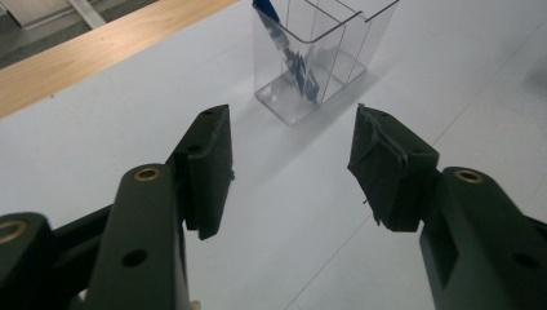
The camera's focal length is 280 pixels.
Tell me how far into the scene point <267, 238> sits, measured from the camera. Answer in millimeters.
223
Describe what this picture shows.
A dark two-fingered gripper is open above a white tabletop, with a clear plastic organizer holding something blue standing near the top.
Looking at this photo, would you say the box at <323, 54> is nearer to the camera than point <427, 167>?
No
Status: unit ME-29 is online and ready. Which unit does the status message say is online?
ME-29
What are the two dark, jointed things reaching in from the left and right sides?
They are the fingers of a gripper.
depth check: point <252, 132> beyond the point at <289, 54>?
Yes
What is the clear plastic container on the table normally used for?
Holding pens and small items
